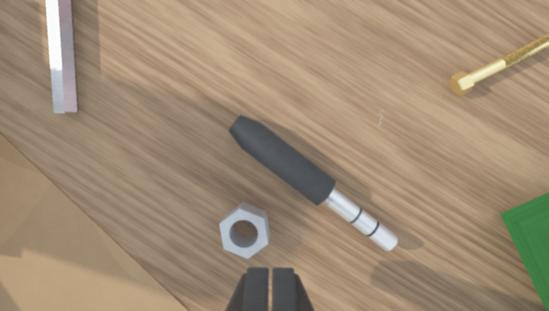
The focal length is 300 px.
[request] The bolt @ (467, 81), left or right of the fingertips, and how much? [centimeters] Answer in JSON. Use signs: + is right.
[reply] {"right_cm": 6.3}
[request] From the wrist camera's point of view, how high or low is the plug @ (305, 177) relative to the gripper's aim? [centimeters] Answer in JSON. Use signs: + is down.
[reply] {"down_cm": -2.3}
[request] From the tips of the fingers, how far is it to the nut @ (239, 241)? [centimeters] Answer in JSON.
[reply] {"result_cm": 2.7}
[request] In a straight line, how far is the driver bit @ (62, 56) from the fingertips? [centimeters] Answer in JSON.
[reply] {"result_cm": 10.3}
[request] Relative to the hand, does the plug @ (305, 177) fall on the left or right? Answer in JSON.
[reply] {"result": "right"}
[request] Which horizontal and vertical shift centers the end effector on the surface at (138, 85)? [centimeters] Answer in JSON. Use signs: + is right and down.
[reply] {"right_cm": -4.9, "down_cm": -5.0}
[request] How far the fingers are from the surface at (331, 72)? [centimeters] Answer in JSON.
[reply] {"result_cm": 7.1}
